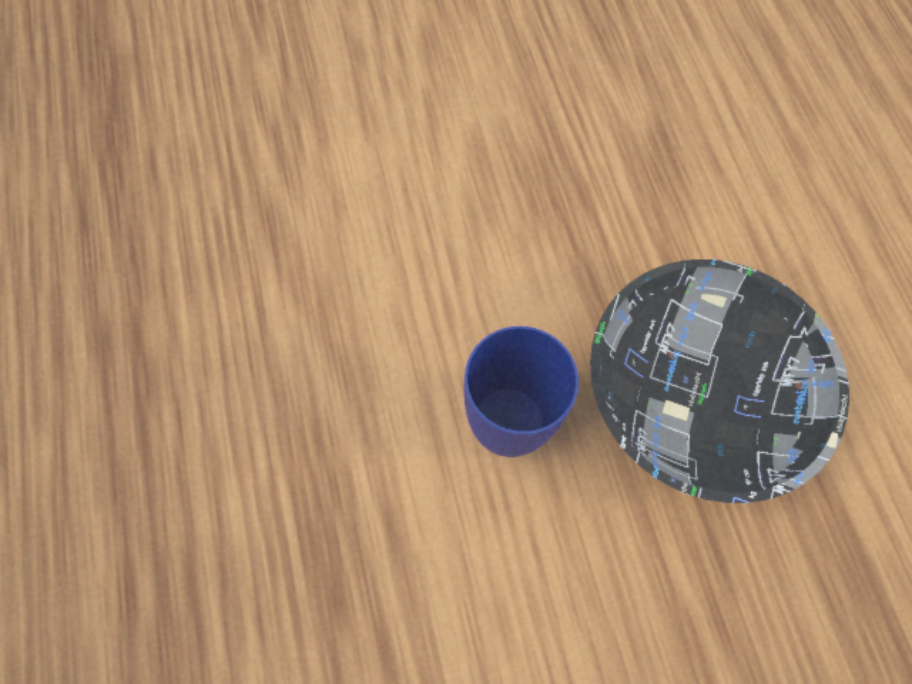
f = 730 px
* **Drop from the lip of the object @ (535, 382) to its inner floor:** 2.9 inches
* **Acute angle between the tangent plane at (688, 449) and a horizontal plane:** 35°
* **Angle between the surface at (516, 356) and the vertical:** 3°
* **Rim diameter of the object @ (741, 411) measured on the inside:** 4.8 inches
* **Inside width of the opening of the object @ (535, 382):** 1.9 inches
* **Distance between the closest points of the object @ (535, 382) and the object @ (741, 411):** 0.7 inches
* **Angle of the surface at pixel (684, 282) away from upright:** 37°
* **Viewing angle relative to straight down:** 22°
